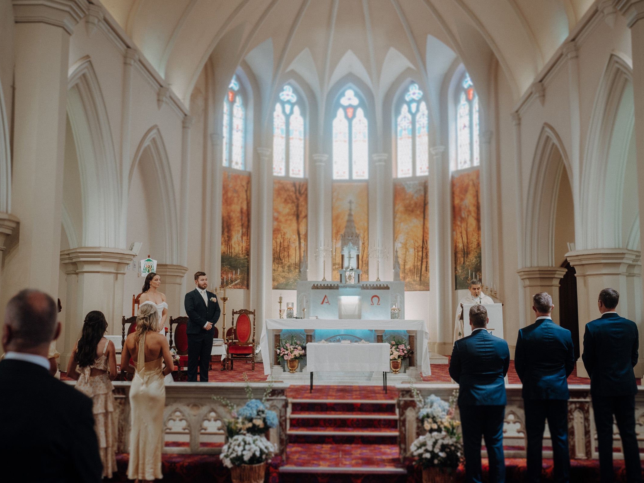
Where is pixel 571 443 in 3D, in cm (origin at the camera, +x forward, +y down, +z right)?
(534, 182, 224)

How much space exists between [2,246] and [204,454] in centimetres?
353

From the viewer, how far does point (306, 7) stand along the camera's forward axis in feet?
52.0

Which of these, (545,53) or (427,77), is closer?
(545,53)

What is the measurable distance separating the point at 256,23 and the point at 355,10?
10.2 ft

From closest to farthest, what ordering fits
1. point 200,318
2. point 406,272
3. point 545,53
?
point 200,318, point 545,53, point 406,272

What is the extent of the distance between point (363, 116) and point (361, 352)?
1104 centimetres

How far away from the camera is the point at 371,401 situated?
7.24 m

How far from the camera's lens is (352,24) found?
16.6 meters

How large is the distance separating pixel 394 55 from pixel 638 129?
10.7 meters

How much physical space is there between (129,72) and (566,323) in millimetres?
10813

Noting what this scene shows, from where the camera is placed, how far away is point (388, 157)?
690 inches

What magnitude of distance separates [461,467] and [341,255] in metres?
11.8

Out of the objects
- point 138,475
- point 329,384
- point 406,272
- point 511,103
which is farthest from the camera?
point 406,272

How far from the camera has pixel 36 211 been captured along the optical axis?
23.2ft

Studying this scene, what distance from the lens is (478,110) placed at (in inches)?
628

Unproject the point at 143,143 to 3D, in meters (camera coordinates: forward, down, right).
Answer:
(11.39, -1.90, -3.47)

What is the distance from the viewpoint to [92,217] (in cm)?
1003

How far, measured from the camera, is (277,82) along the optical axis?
16512 mm

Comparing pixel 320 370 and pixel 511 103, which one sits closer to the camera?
pixel 320 370

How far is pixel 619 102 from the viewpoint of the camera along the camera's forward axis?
9224mm

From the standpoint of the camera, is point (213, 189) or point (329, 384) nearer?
point (329, 384)

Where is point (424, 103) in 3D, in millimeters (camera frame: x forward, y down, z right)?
(17572, -4103, 3029)
